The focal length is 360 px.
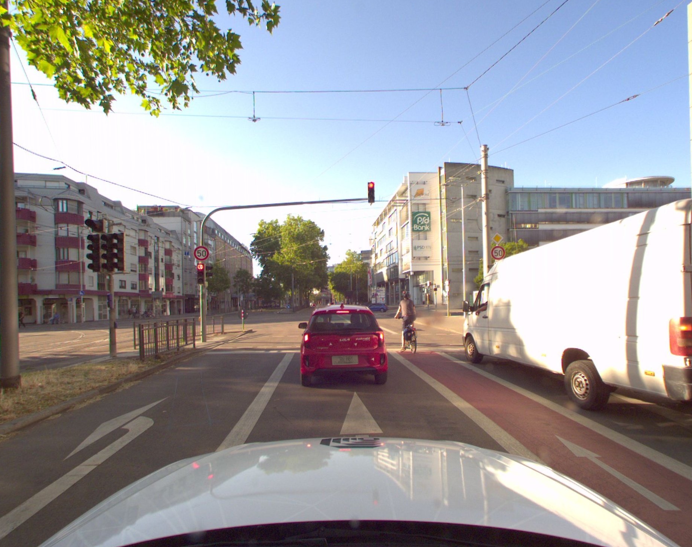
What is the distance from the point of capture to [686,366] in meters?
3.72

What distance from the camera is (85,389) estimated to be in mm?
5963

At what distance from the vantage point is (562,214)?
67.2 m

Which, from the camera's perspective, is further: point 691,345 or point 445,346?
point 445,346

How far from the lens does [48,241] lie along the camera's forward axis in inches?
1670

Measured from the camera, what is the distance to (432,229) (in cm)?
6896

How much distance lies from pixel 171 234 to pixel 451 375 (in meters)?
82.8

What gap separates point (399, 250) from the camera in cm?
7740

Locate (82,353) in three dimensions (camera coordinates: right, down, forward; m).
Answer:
(-9.39, 2.81, 12.68)

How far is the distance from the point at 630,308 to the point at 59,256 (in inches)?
2071

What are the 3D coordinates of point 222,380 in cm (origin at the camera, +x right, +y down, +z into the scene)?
(-250, 212, 714)

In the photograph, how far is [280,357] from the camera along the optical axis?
9.96m

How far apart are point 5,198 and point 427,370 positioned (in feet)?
27.1

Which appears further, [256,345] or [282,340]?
[282,340]

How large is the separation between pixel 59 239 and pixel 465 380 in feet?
165

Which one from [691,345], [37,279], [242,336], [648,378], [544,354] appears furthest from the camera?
[37,279]

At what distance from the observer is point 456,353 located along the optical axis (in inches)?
416

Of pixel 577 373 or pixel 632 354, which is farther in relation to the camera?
pixel 577 373

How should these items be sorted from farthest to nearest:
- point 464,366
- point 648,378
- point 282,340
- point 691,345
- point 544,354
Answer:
point 282,340 > point 464,366 > point 544,354 > point 648,378 > point 691,345

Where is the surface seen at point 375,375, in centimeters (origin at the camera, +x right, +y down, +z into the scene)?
(53, 183, 649)

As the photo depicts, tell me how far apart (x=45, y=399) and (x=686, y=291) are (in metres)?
8.35

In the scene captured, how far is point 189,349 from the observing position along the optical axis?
11.4m

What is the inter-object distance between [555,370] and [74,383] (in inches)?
324
